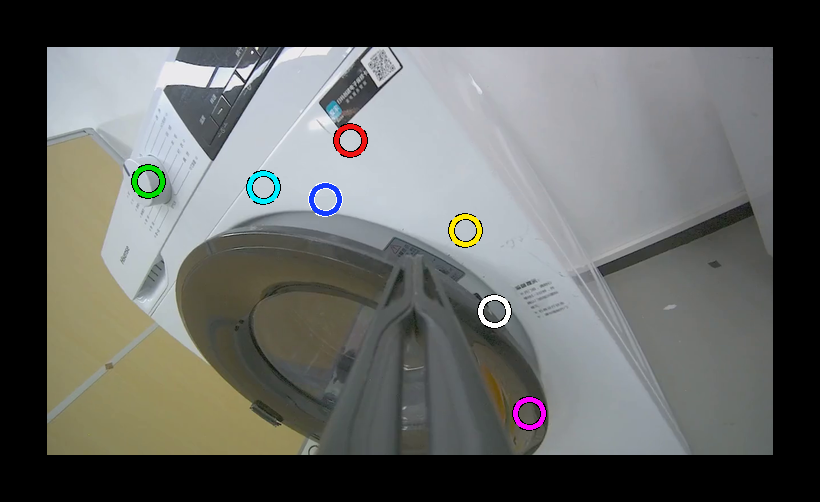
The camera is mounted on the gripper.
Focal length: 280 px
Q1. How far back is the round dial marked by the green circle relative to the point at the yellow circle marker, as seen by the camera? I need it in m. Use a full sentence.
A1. The distance from the camera to the round dial marked by the green circle exceeds that to the point at the yellow circle marker by 0.064 m.

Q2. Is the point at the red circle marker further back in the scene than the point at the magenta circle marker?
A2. no

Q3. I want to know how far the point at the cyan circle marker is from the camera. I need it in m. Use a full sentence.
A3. The range from the camera to the point at the cyan circle marker is 0.276 m.

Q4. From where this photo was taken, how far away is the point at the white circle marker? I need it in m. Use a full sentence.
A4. The point at the white circle marker is at a depth of 0.264 m.

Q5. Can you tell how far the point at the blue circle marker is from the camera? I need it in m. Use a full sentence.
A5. The depth of the point at the blue circle marker is 0.259 m.

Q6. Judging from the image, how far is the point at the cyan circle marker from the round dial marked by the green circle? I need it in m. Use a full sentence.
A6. distance from the point at the cyan circle marker to the round dial marked by the green circle is roughly 0.149 m

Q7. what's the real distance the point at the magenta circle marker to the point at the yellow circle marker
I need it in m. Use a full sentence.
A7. The point at the magenta circle marker and the point at the yellow circle marker are 0.198 m apart.

